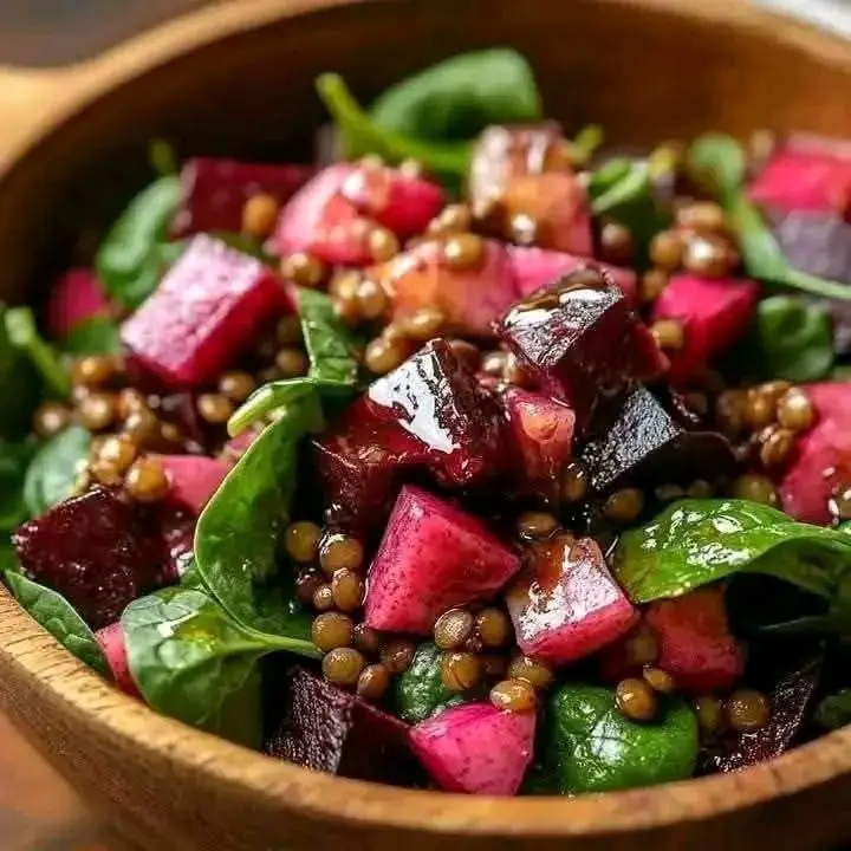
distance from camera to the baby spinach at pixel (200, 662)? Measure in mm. The depth of the baby spinach at pixel (200, 662) is 294 mm.
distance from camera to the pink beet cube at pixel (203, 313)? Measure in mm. The depth of the pink beet cube at pixel (203, 313) is 345 mm.
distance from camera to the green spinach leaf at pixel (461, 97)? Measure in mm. The depth of the green spinach leaf at pixel (461, 97) is 397 mm.
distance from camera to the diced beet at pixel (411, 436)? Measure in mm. The depth of the diced beet at pixel (411, 436) is 306 mm.
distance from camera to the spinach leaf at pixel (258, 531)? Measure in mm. The depth of the spinach leaf at pixel (258, 531) is 314 mm.
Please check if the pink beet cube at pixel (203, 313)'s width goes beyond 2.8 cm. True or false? False.
